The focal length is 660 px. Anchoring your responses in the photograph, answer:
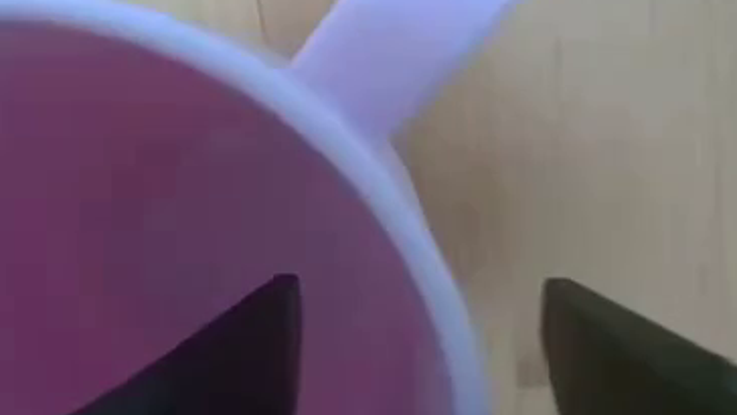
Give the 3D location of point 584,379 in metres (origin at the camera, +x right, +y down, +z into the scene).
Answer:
(0.029, 0.024, 0.089)

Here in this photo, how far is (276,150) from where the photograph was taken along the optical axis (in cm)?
13.2

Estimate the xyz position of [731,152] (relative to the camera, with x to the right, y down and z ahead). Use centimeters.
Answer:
(7.7, -1.2, 13.7)

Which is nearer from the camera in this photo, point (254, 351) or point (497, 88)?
point (254, 351)

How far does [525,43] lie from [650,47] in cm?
2.6

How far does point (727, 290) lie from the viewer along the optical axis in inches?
5.60

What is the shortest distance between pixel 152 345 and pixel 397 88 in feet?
0.286

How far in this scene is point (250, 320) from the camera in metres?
0.084

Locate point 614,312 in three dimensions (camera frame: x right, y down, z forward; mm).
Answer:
(34, 14, 89)

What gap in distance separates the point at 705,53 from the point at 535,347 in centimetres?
7.2

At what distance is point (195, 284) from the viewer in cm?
14.1

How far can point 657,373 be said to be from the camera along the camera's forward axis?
0.071m

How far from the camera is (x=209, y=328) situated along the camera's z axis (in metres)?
0.082

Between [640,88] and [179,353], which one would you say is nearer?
[179,353]

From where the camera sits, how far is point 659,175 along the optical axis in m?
0.138

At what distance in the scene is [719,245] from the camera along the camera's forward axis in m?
0.140

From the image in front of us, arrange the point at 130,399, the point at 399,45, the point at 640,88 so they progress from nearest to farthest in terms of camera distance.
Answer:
the point at 130,399, the point at 399,45, the point at 640,88

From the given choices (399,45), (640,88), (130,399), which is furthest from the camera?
(640,88)

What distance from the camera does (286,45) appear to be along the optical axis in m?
0.135

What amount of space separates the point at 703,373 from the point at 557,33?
0.082 m

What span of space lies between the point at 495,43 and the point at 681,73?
0.128ft

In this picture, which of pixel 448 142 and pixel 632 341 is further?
pixel 448 142
